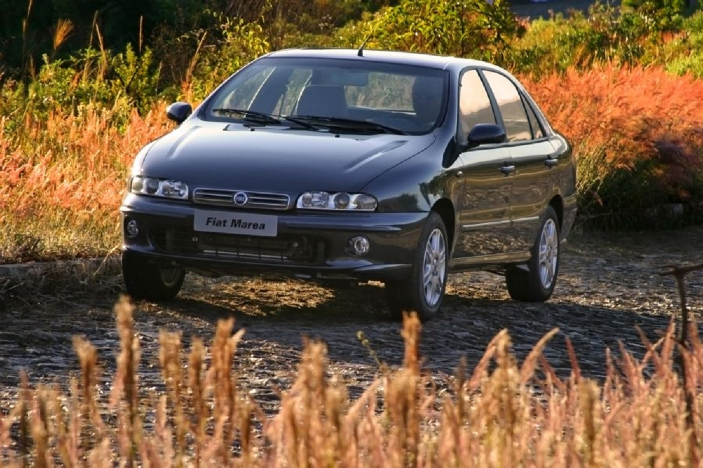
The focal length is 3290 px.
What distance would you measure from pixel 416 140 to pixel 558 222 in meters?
4.13

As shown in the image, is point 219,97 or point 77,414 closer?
point 77,414

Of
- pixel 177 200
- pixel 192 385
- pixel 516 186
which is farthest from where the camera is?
pixel 516 186

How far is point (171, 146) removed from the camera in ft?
59.9

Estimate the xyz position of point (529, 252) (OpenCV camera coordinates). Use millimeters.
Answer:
(1164, 121, 21547)

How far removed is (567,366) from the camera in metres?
16.5

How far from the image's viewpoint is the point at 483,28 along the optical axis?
3897 centimetres

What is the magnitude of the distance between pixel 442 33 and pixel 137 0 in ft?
61.8

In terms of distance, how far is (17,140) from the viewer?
84.6 feet

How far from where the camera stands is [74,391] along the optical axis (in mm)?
6102

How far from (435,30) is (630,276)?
1227 centimetres

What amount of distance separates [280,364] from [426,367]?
80 centimetres

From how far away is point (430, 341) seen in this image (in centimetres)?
1734

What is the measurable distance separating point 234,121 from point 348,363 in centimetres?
459

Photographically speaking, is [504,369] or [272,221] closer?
[504,369]

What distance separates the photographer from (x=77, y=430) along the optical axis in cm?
616

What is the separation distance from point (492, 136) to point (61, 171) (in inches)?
202

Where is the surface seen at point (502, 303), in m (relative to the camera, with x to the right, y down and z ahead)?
(1.00, 0.46, 21.67)

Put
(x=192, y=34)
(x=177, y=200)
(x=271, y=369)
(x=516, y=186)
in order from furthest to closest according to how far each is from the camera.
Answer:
(x=192, y=34) > (x=516, y=186) > (x=177, y=200) > (x=271, y=369)

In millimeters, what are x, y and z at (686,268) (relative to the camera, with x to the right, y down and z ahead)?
(634, 66, 6219)

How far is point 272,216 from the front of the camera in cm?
1709

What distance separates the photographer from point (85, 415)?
1173 centimetres
